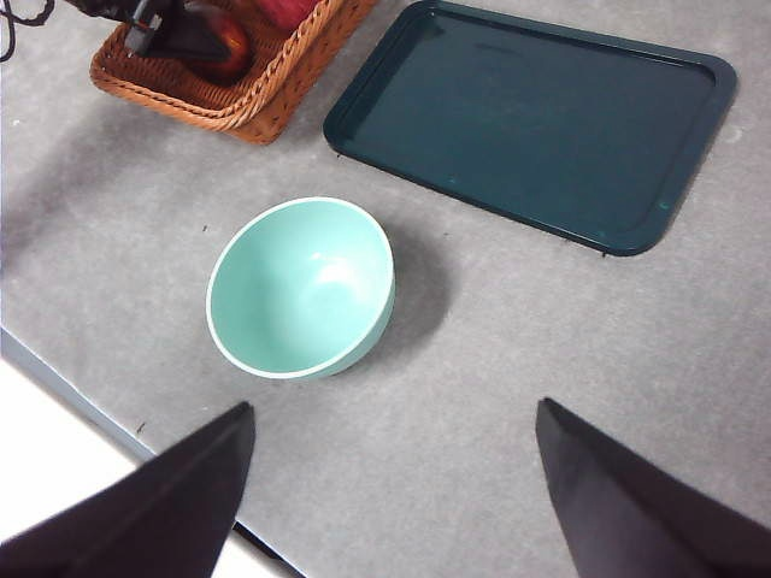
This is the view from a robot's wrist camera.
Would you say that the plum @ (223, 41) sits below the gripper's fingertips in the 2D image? No.
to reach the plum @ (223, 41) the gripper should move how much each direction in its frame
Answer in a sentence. To land the fingertips on the plum @ (223, 41), translate the gripper 142 mm to the left, 99 mm up and 392 mm forward.
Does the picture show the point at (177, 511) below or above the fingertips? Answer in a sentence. In the picture, the point at (177, 511) is below the fingertips.
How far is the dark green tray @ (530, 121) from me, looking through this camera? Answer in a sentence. The distance between the lens and the dark green tray @ (530, 121) is 395 mm.
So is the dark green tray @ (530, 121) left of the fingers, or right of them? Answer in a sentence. Aligning the TCP with the dark green tray @ (530, 121) requires a shift to the right.
